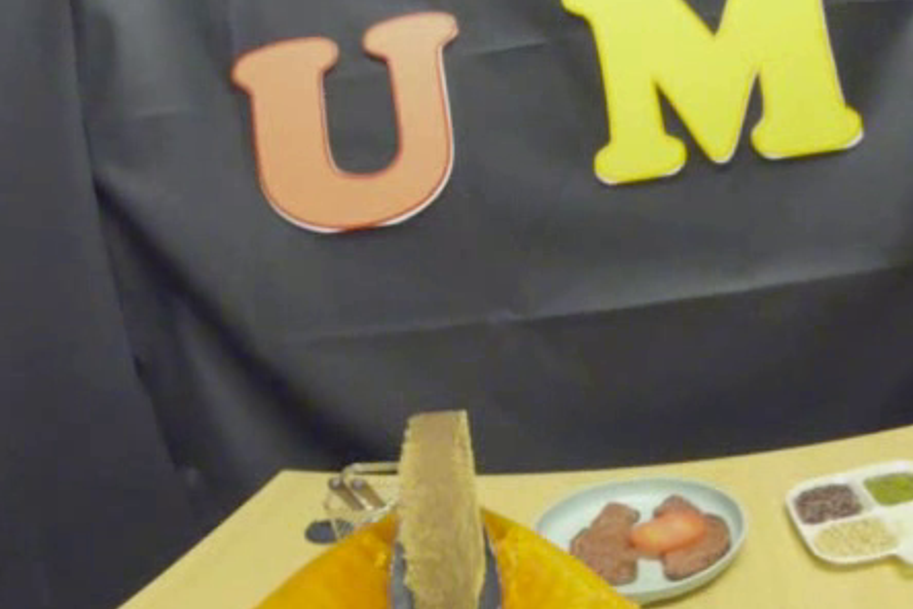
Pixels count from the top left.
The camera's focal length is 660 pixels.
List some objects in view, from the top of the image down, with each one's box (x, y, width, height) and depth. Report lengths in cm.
1. orange letter: [232, 12, 227, 220], 89.8 cm
2. brown meat piece: [570, 502, 70, 84], 53.6 cm

